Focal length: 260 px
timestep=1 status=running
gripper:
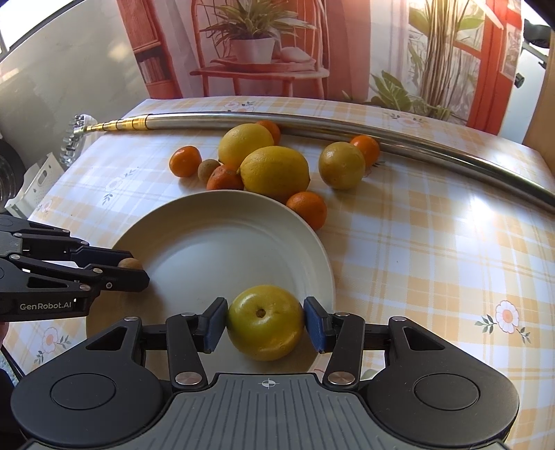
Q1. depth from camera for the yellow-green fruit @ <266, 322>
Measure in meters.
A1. It's about 0.121m away.

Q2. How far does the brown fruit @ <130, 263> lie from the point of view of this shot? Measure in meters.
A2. Around 0.195m.

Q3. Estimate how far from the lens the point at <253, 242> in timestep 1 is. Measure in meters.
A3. I'd estimate 0.218m.

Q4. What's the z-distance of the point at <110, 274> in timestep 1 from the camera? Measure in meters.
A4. Estimated at 0.164m.

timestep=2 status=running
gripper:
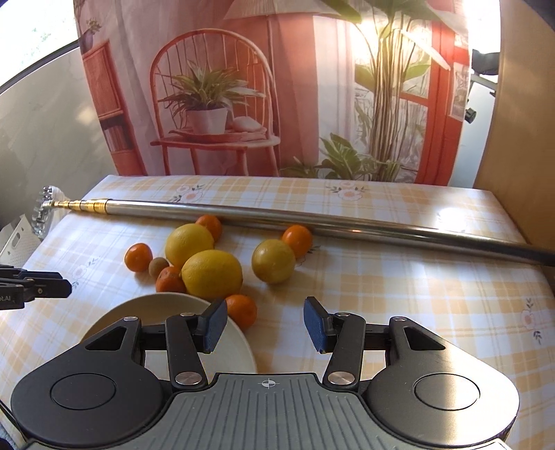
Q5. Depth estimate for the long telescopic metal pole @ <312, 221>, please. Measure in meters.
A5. Close to 0.316m.

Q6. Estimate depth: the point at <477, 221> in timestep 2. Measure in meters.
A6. It's about 0.320m away.

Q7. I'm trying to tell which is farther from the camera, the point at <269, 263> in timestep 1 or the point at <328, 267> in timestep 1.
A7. The point at <269, 263> in timestep 1.

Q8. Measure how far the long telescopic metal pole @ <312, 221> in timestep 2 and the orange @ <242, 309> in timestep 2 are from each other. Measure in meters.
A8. That's roughly 0.144m.

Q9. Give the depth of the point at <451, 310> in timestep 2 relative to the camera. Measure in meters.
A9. 0.223m.

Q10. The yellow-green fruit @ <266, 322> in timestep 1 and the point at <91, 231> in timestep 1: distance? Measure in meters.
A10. ~0.269m

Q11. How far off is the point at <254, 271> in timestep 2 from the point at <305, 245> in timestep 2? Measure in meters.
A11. Just about 0.068m.

